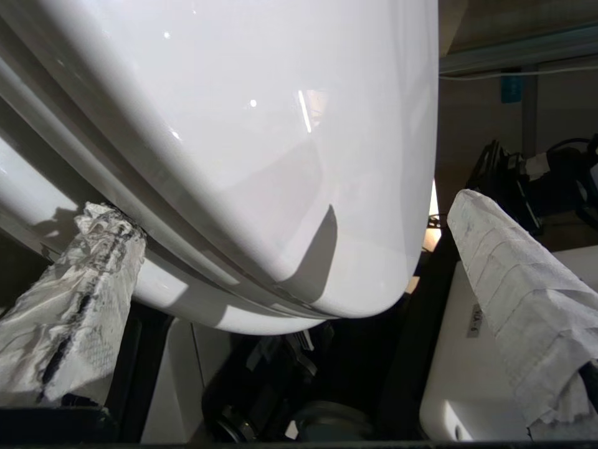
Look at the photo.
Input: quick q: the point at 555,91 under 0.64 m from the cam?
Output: no
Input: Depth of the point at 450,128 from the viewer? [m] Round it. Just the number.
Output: 1.16
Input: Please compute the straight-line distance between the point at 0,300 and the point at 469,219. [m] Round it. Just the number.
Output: 0.54
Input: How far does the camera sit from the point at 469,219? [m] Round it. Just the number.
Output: 0.12
